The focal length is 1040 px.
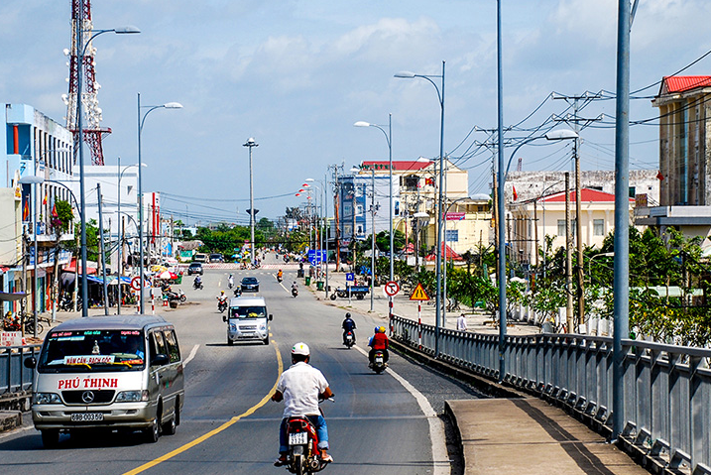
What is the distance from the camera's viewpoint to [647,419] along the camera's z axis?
11.4 meters

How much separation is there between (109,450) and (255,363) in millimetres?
25686

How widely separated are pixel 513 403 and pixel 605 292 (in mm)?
31987

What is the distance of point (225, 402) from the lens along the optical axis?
2668cm

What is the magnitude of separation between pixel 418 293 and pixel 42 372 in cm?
2929

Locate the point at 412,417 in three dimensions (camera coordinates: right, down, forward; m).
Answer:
(1.18, 3.75, 21.71)

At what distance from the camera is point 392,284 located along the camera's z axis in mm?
50822

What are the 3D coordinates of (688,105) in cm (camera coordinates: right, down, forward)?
(2443, -967, 7587)

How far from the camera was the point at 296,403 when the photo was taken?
11.6 meters

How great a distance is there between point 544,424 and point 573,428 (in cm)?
71

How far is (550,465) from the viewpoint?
1138cm

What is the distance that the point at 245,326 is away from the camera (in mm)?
52541

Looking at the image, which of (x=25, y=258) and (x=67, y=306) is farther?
(x=67, y=306)

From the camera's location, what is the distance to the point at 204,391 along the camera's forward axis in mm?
30305

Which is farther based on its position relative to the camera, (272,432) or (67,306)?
(67,306)

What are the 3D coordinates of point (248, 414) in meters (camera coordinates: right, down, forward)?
(-2.37, 3.90, 23.19)

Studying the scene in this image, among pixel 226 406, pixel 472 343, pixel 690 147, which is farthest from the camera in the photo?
pixel 690 147

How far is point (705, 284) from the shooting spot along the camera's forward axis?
38.4m

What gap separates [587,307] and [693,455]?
42.5m

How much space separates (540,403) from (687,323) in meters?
20.0

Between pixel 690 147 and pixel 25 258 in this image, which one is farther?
pixel 690 147

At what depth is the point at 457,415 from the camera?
692 inches

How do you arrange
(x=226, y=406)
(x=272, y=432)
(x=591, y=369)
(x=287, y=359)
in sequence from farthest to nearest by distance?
(x=287, y=359)
(x=226, y=406)
(x=272, y=432)
(x=591, y=369)
